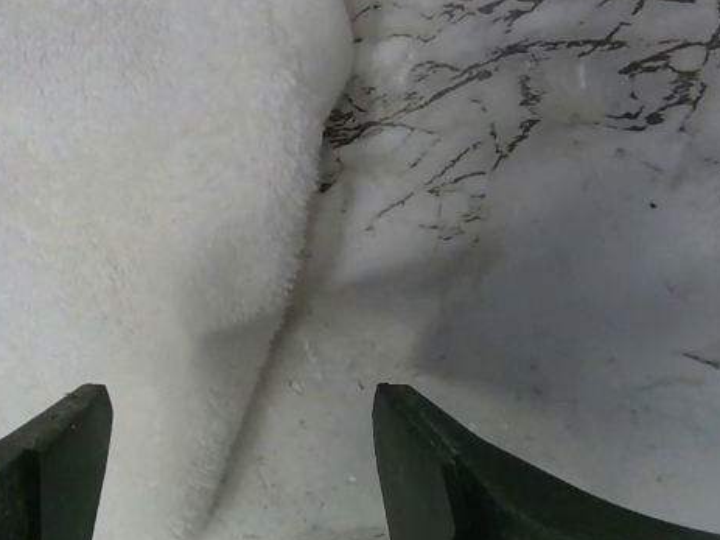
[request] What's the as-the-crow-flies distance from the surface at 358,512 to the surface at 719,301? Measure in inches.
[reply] about 4.0in
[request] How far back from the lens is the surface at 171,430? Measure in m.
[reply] about 0.192m
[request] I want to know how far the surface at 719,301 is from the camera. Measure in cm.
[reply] about 13.5cm
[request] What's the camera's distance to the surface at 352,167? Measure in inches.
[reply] about 6.0in
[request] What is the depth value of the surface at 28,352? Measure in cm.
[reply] about 20.7cm
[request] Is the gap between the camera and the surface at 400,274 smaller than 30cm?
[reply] yes
